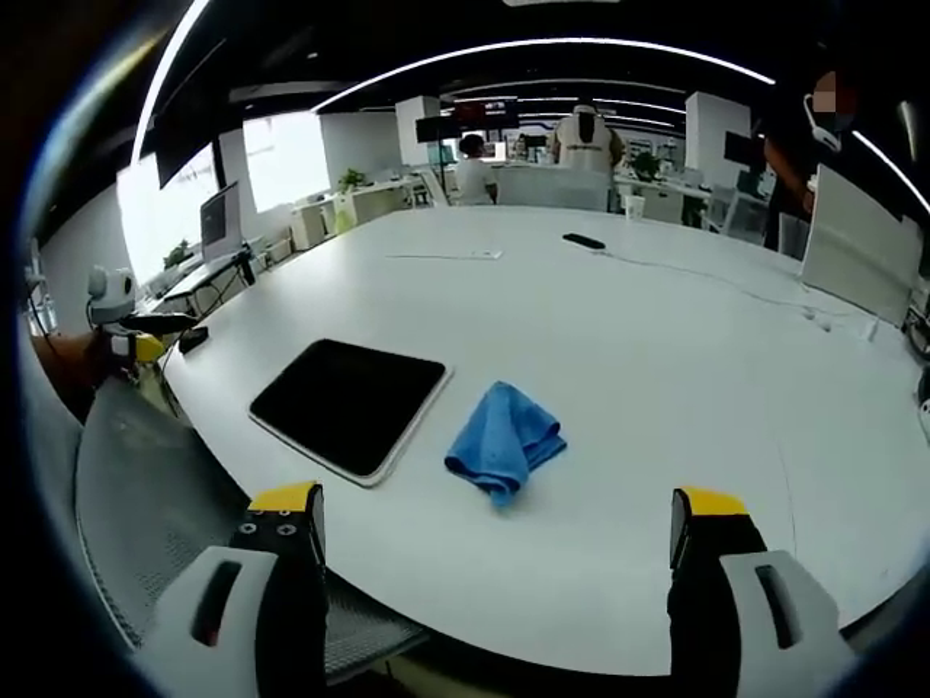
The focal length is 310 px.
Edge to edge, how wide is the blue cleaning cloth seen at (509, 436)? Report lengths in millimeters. 70 millimeters
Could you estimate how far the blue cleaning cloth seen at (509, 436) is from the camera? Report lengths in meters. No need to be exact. 0.23 meters
